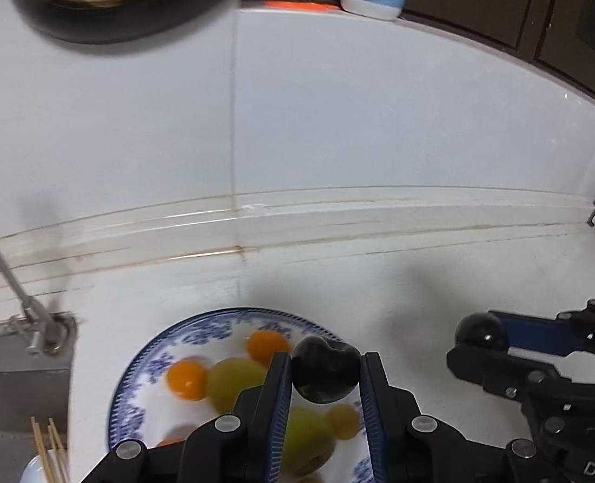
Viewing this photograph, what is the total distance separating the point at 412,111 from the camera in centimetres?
31.3

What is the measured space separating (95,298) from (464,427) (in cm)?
37.8

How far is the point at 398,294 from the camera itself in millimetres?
336

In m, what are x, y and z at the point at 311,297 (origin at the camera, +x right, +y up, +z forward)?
(0.013, -0.055, 0.325)

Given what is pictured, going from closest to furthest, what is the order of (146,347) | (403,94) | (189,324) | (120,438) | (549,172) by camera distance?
(120,438)
(146,347)
(189,324)
(403,94)
(549,172)

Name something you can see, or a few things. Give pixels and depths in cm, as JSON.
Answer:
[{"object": "dark plum", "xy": [326, 369], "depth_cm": 11.2}]

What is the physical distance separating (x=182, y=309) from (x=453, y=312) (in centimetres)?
27.9

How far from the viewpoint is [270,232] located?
0.363 m

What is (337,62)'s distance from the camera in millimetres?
265

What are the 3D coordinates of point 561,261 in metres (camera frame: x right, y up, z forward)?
(0.424, -0.020, 0.412)

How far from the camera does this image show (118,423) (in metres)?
0.199

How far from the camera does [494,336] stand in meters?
0.150

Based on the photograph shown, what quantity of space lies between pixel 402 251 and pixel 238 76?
0.881 feet

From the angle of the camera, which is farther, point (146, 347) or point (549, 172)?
point (549, 172)

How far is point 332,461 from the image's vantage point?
20.1cm

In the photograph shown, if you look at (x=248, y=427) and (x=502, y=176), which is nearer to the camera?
(x=248, y=427)

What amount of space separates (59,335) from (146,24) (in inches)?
11.73

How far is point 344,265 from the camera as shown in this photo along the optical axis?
0.363 meters
